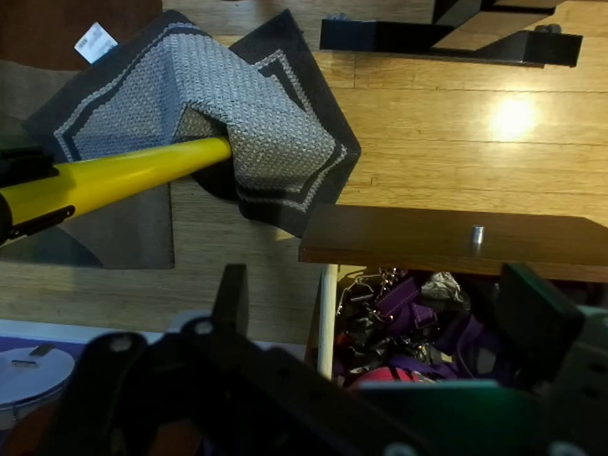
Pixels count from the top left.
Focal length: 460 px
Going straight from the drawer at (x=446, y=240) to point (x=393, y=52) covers 3 feet.
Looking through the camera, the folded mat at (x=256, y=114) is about 4 feet away.
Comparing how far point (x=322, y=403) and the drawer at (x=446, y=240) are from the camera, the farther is the drawer at (x=446, y=240).
